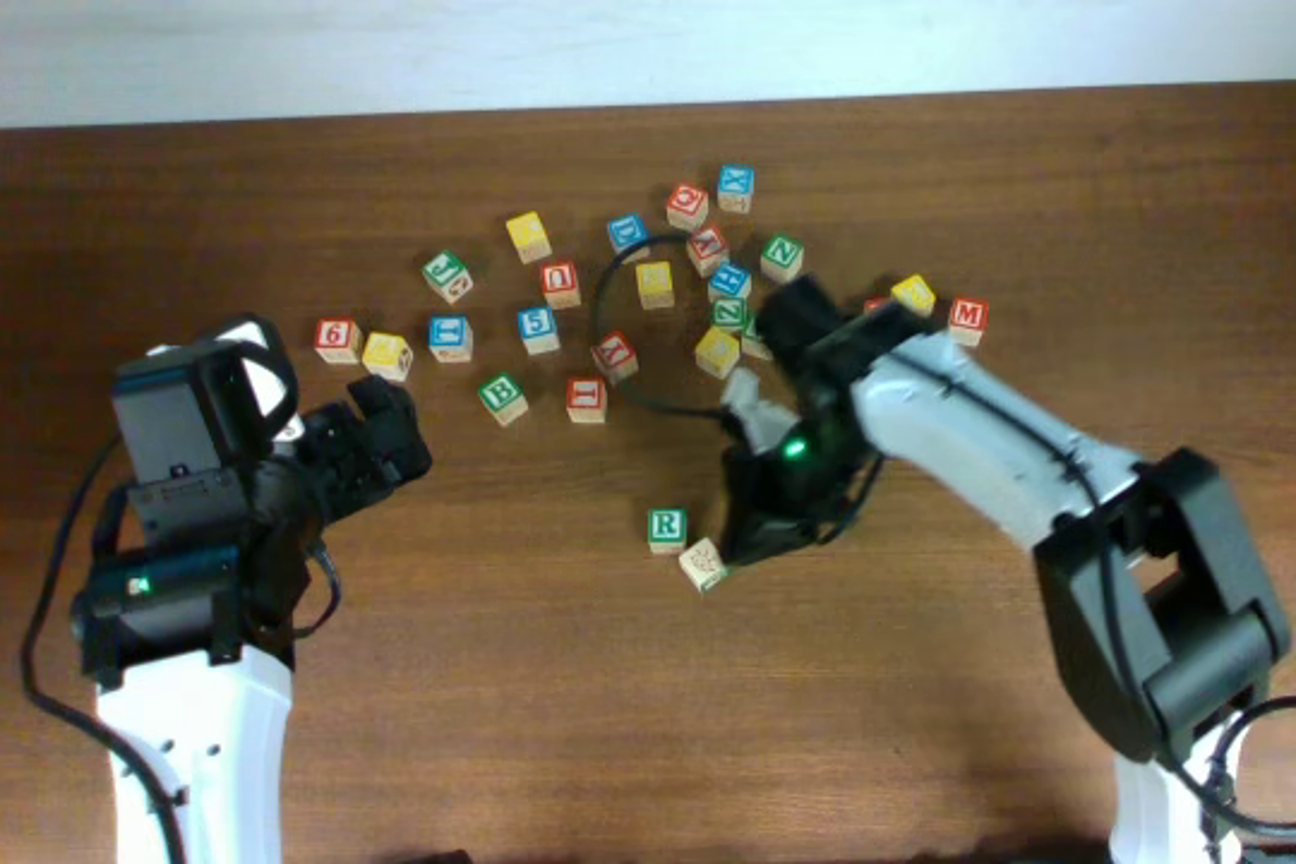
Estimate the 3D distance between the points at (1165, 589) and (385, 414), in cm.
45.0
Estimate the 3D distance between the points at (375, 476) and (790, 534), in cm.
28.8
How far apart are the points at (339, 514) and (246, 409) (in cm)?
12.7
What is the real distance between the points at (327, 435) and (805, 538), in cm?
33.5
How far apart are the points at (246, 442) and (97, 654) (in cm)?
12.3
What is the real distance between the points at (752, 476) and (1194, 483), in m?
0.345
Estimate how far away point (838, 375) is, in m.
0.667
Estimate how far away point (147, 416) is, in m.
0.505
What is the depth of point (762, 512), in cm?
75.4
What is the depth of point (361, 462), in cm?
64.7
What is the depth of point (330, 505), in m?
0.627
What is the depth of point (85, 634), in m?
0.463
